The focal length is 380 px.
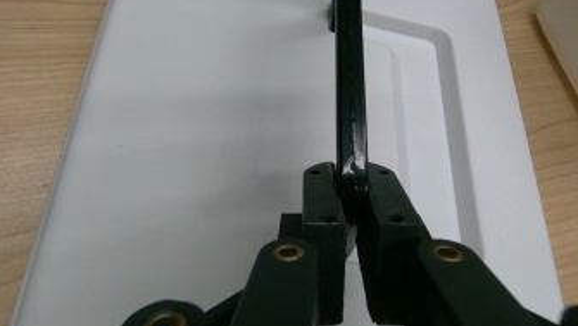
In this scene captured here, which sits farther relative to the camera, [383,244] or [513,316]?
[383,244]

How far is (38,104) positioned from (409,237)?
14.4 centimetres

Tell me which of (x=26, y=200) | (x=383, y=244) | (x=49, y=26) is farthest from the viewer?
(x=49, y=26)

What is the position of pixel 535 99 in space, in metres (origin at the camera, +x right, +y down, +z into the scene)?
(0.142, -0.037, 0.208)

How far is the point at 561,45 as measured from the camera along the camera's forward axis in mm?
213

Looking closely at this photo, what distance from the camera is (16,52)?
0.498 feet

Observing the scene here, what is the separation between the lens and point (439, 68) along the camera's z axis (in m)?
0.168

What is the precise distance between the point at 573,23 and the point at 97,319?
0.263 m

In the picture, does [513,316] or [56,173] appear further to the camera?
[56,173]

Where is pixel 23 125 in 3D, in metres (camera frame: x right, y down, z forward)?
(-0.097, -0.014, 0.142)

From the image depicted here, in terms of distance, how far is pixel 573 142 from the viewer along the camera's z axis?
0.661 feet

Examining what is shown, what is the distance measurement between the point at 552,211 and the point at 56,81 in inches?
9.16

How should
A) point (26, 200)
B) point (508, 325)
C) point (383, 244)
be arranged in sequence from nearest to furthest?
point (508, 325), point (383, 244), point (26, 200)

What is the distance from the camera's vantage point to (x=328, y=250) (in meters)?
0.074

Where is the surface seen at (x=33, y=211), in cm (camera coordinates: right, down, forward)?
(-8.7, 1.7, 13.1)

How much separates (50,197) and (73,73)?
5.3 centimetres

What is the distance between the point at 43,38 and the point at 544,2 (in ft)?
0.872

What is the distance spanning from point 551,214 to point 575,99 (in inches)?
3.31

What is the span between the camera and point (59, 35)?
159 millimetres

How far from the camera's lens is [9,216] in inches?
5.08

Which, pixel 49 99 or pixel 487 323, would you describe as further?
pixel 49 99

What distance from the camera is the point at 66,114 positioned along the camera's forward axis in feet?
0.482

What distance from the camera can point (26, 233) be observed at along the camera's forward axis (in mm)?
128
